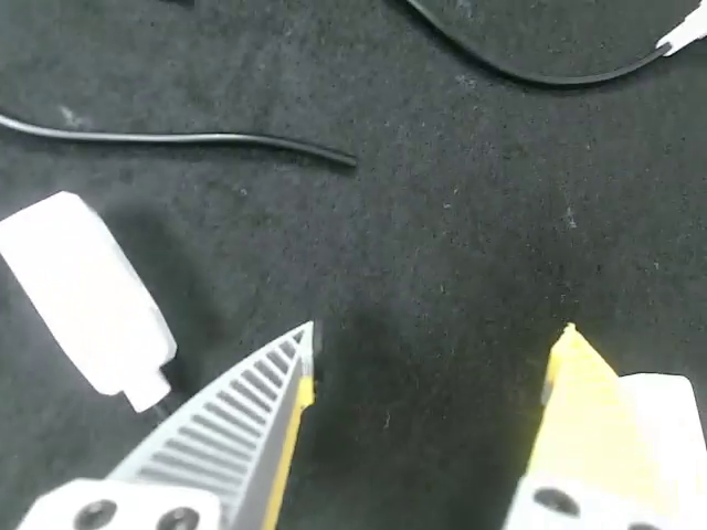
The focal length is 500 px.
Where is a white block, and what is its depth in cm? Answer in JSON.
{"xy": [88, 293], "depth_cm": 12.5}
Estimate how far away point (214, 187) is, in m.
0.162
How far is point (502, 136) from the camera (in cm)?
18.6
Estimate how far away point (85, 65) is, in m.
0.159
